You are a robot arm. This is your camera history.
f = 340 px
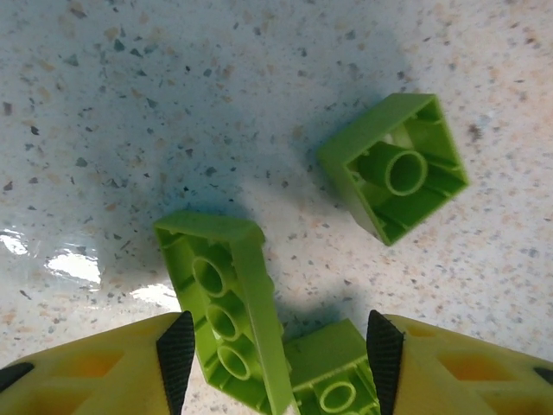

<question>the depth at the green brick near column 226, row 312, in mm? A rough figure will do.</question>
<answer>94 mm.</answer>
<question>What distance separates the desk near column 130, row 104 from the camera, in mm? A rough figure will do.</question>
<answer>90 mm.</answer>
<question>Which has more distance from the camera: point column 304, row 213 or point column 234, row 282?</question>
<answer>Point column 304, row 213.</answer>
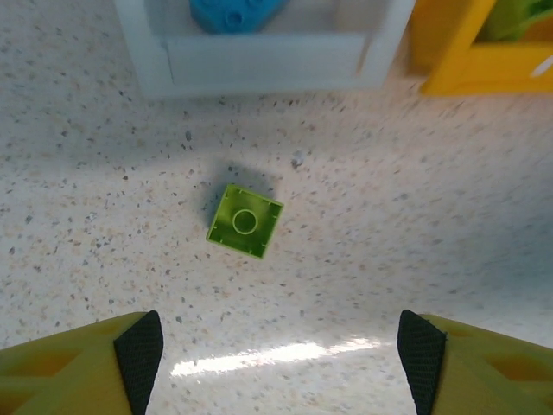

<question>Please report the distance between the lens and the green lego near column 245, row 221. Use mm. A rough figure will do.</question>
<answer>176 mm.</answer>
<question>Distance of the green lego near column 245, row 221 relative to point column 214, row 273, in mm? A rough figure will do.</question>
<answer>42 mm.</answer>
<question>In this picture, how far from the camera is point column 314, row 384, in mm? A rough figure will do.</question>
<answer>211 mm.</answer>
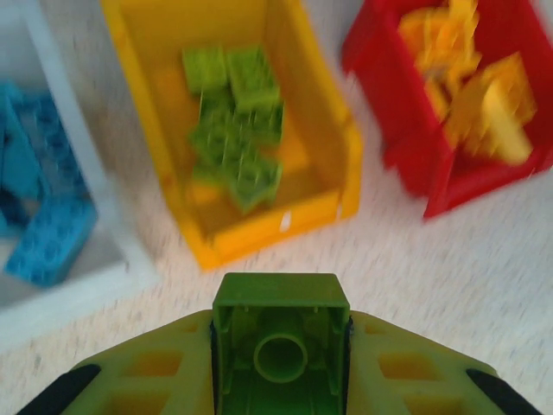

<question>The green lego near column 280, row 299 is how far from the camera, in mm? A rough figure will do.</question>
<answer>79 mm.</answer>
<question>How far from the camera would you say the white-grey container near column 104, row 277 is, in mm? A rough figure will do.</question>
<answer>205 mm.</answer>
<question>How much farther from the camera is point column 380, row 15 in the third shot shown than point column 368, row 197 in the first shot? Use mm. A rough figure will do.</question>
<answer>115 mm.</answer>
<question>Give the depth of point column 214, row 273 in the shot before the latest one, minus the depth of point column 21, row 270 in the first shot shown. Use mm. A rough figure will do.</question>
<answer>100 mm.</answer>
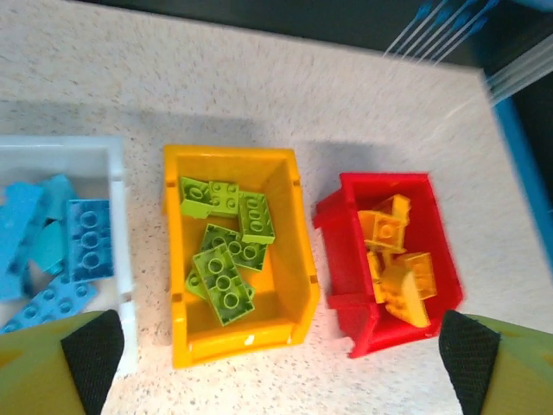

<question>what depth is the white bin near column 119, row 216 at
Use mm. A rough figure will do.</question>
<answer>245 mm.</answer>
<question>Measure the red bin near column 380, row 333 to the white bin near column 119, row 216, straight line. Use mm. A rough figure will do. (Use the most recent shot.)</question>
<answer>262 mm.</answer>
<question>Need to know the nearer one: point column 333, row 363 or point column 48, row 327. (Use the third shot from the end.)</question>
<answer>Point column 48, row 327.</answer>
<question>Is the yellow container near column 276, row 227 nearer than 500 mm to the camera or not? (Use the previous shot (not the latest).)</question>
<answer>Yep.</answer>
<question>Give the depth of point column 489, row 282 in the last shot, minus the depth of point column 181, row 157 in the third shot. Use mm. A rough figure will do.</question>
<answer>212 mm.</answer>
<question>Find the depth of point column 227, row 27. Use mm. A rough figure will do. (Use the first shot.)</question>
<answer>90 mm.</answer>
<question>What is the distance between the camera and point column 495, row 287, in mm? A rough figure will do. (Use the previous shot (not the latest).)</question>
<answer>284 mm.</answer>
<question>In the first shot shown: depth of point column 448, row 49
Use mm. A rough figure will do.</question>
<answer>110 mm.</answer>
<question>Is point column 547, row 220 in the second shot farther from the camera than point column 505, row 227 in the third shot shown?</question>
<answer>Nope.</answer>
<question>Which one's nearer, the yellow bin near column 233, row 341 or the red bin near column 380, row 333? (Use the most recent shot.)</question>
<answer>The yellow bin.</answer>
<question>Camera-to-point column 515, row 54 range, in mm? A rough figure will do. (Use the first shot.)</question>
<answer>117 mm.</answer>
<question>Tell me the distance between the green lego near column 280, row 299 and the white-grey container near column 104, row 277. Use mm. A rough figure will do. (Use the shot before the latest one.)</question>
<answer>166 mm.</answer>
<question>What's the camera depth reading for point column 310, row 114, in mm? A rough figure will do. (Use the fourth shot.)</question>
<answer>443 mm.</answer>
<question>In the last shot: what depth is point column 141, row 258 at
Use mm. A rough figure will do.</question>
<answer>315 mm.</answer>
